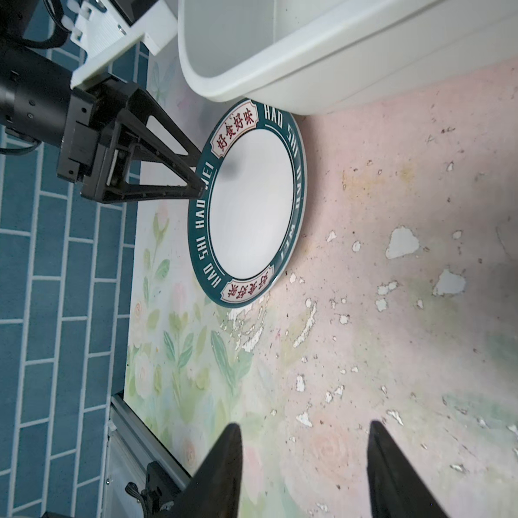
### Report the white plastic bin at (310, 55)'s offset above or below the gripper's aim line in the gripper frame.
0.106 m up

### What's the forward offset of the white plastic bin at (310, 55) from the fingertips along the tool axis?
0.082 m

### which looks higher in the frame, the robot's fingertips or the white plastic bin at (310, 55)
the white plastic bin at (310, 55)

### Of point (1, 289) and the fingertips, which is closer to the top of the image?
point (1, 289)

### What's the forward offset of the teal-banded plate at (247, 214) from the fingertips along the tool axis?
0.216 m

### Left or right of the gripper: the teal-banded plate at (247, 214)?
left

